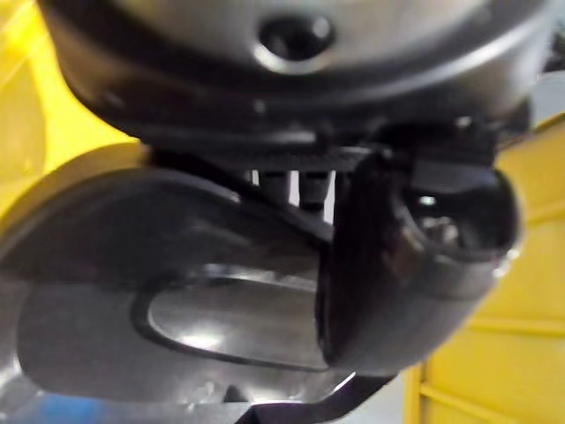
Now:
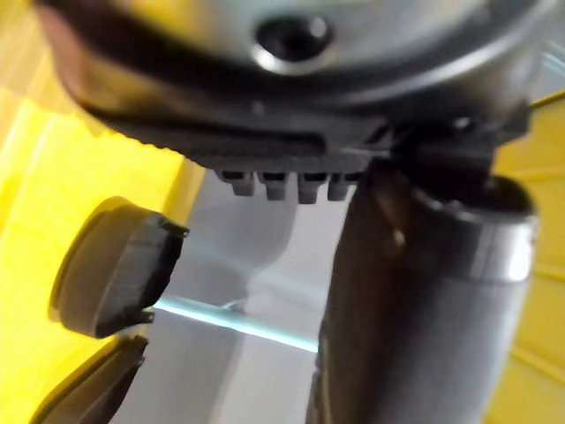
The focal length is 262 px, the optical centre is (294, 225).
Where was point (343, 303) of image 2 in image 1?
on the gripper
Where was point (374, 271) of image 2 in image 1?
on the gripper
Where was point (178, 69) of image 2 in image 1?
on the gripper
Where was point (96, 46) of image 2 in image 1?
on the gripper
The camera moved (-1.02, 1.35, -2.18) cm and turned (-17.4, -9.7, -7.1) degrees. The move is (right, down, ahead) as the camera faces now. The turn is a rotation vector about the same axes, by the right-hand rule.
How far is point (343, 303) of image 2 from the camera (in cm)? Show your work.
In image 1: it moves with the camera, so can't triangulate
Depth by eye ≈ 6.3 cm
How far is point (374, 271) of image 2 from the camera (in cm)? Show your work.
In image 1: it moves with the camera, so can't triangulate
Depth by eye ≈ 5.4 cm
